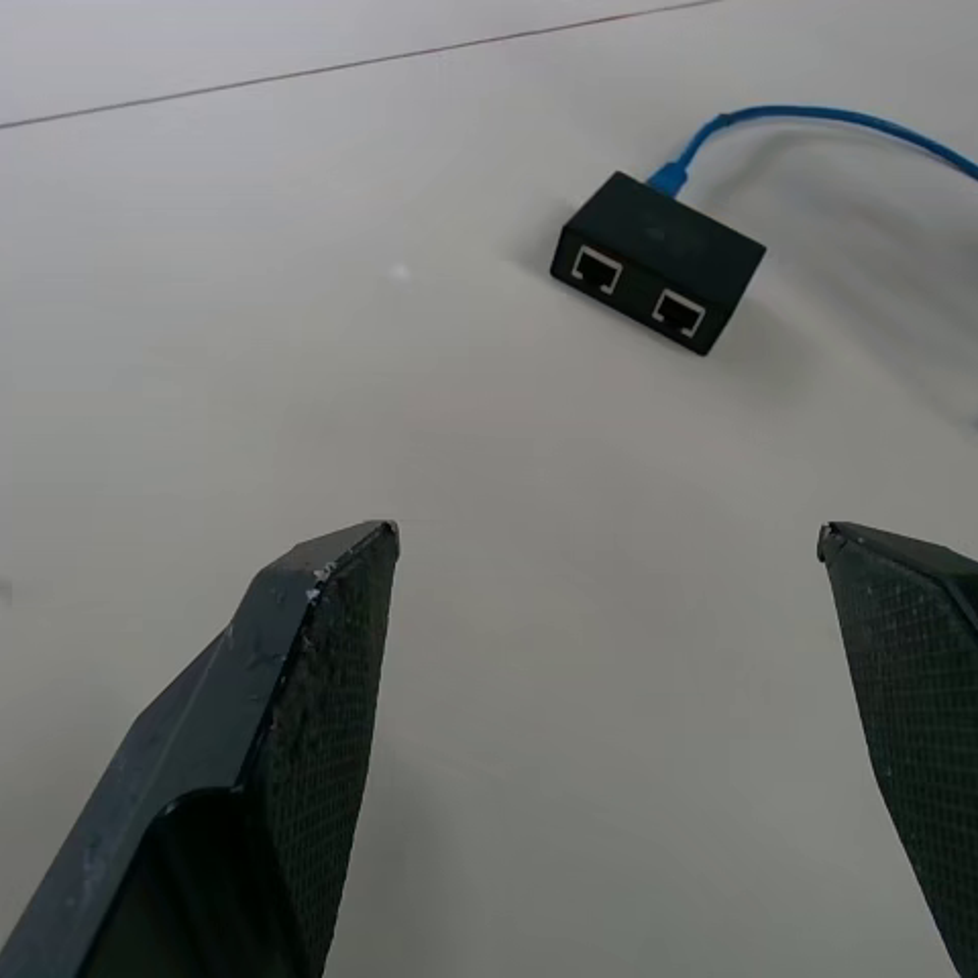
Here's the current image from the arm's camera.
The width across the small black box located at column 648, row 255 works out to 5.2 centimetres.
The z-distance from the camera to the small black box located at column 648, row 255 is 22.7 centimetres.
